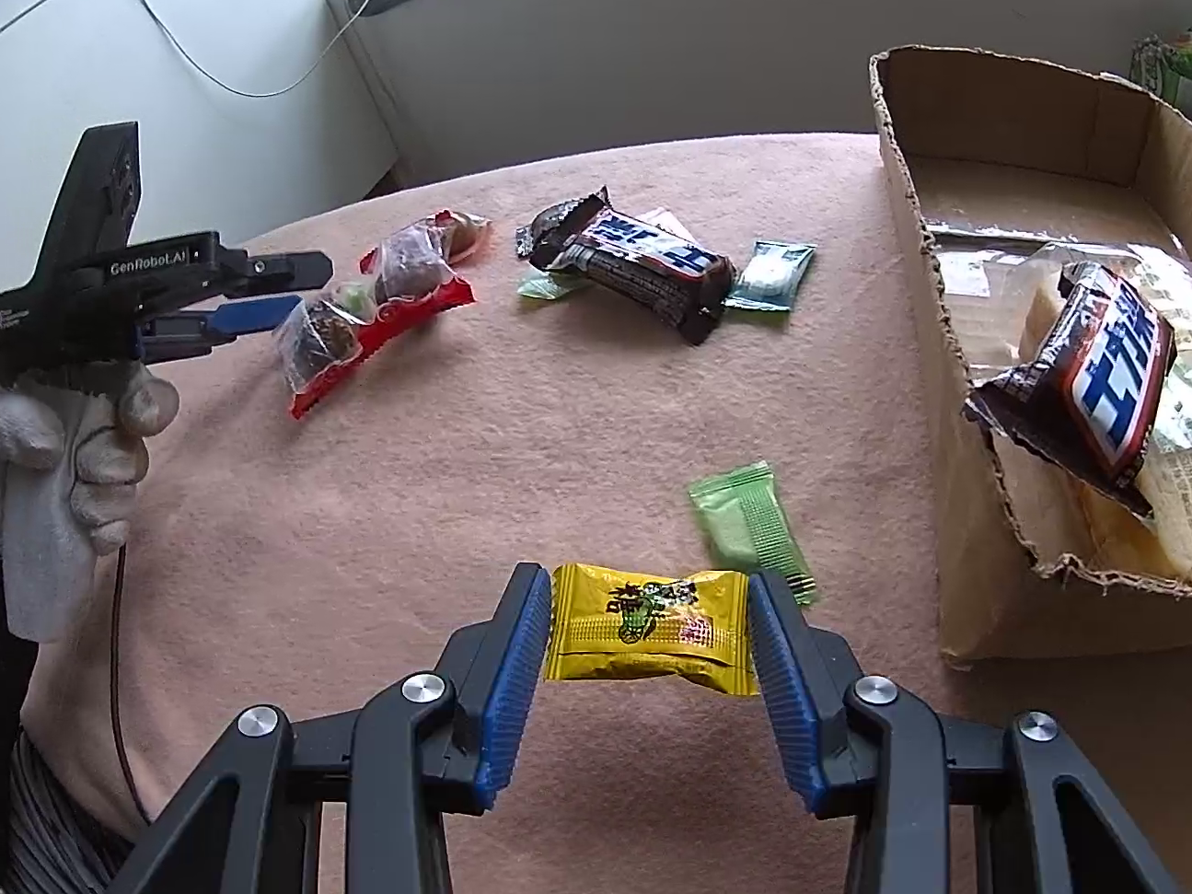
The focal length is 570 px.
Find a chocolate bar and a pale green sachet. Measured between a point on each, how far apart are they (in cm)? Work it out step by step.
Chocolate bar: at (640, 261), depth ≈ 20.5 cm
Pale green sachet: at (750, 518), depth ≈ 15.3 cm
Gap in the image plane ≈ 9.3 cm
Depth gap = 20.5 - 15.3 = 5.2 cm
Straight-line distance = √(gap in the image plane² + depth gap²) = √(9.3² + 5.2²) = 10.7 cm
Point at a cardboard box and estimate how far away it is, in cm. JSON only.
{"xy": [964, 445], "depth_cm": 9.5}
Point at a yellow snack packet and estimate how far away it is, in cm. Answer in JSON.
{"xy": [647, 627], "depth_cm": 10.9}
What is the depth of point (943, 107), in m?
0.221
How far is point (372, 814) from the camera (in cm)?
5.0
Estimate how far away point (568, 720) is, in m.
0.133
